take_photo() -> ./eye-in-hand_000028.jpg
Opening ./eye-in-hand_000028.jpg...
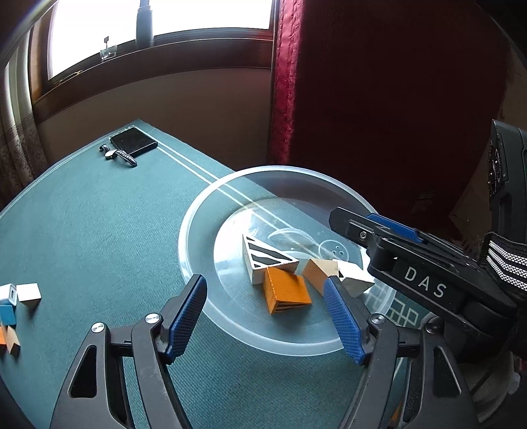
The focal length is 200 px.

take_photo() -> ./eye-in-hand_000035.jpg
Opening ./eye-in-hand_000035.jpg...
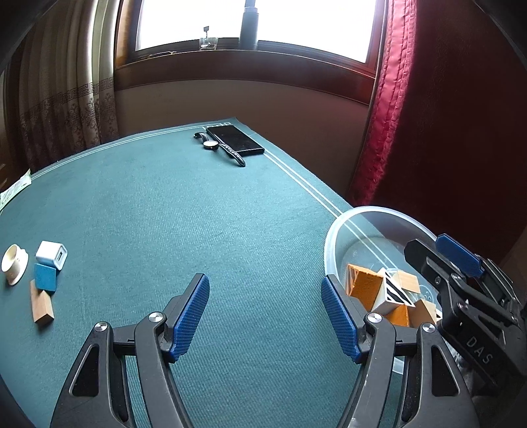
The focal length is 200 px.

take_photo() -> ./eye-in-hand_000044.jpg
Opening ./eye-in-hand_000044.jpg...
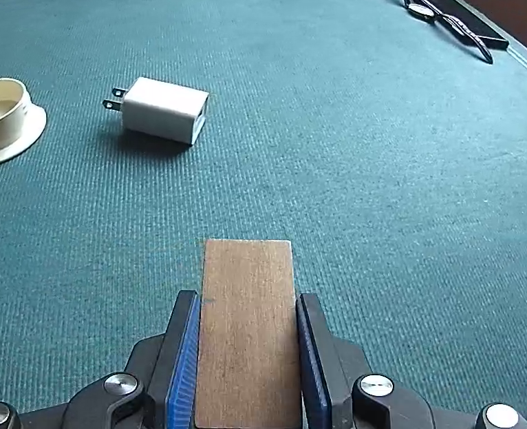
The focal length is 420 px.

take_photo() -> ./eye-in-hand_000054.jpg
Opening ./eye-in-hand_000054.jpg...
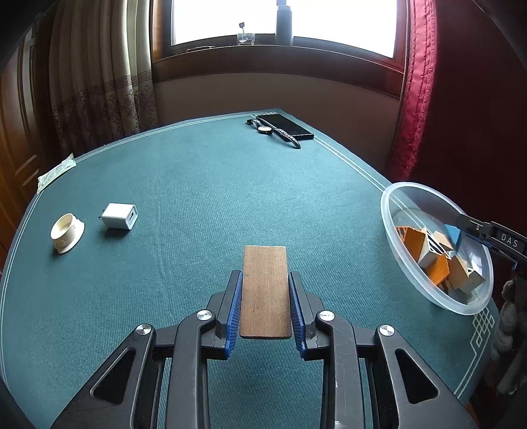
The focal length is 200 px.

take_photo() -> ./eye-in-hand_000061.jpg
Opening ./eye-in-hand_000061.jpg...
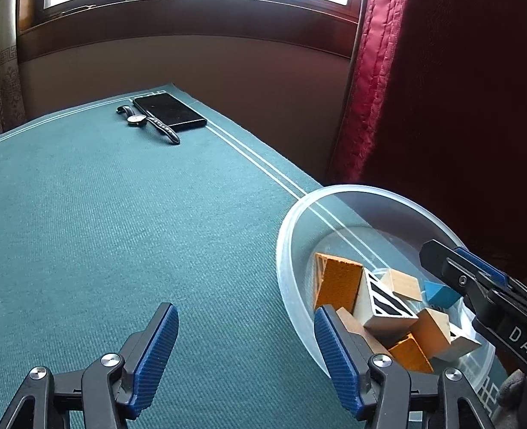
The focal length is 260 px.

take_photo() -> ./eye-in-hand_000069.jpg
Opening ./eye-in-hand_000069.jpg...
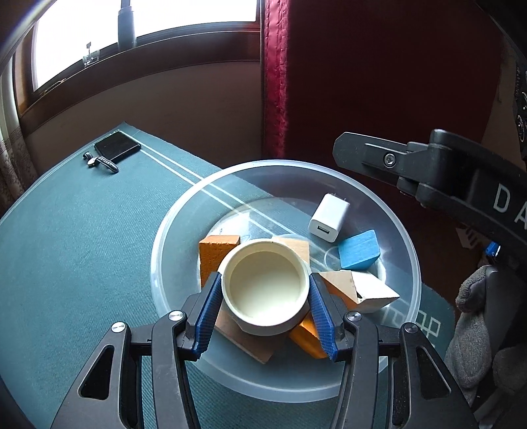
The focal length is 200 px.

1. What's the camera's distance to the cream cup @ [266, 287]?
Around 117 millimeters.
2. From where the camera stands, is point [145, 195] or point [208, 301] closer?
Point [208, 301].
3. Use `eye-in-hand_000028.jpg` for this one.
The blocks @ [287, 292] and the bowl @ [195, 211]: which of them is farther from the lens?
The bowl.
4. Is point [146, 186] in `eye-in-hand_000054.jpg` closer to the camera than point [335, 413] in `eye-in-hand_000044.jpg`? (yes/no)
No.
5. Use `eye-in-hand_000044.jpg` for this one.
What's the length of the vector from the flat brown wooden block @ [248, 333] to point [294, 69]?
Around 234 millimeters.
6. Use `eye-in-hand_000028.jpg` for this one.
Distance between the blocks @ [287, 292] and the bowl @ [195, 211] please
Around 119 millimeters.
